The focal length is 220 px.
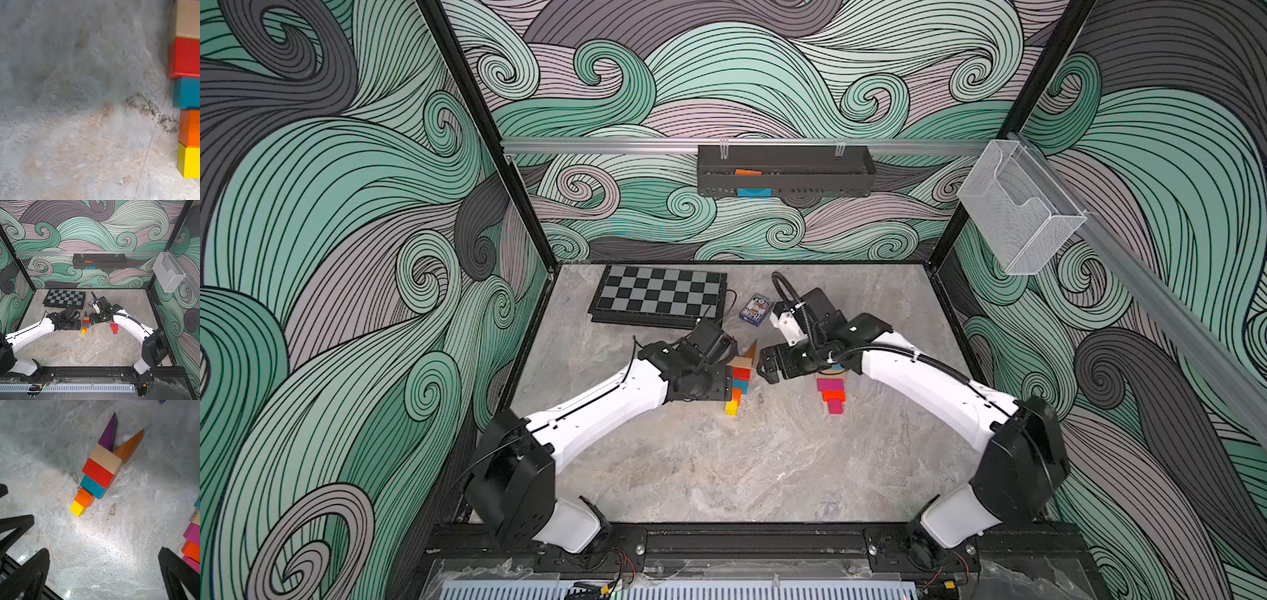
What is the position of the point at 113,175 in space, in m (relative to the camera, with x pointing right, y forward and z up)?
(0.014, 0.204, -0.064)

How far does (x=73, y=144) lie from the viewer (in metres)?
0.208

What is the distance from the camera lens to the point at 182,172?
17.8 cm

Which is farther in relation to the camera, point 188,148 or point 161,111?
point 161,111

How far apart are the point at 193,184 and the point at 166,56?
0.381 ft

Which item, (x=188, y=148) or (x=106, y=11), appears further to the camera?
(x=106, y=11)

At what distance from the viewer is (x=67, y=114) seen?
209 mm

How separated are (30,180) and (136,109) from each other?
0.105m

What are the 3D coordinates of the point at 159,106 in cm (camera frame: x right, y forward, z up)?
(5.5, 20.0, -0.6)

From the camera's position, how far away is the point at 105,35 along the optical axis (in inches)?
8.07

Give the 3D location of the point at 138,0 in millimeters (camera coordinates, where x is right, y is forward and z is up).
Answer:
(35, 202, 84)

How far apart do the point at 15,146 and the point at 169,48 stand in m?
0.152

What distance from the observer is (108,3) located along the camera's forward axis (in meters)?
0.205

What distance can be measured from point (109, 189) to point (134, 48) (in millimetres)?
121

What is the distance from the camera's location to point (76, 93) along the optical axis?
0.208m

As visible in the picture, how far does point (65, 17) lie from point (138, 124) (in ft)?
0.349

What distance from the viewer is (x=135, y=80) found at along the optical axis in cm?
20.2

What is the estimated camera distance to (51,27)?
210 millimetres

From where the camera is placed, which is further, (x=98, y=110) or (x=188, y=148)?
(x=98, y=110)

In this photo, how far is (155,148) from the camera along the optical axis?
200mm

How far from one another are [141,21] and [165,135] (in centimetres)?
10.0
